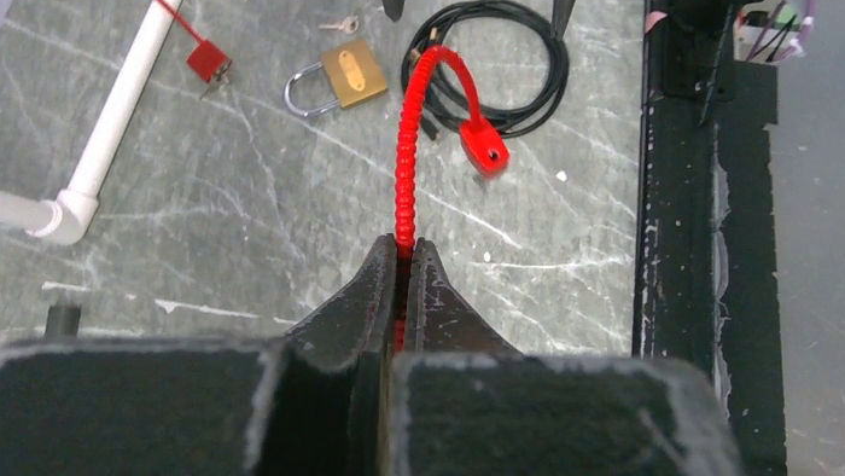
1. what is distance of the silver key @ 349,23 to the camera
22.1 inches
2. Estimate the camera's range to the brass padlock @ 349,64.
20.8 inches
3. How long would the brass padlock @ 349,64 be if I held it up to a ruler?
4.1 inches
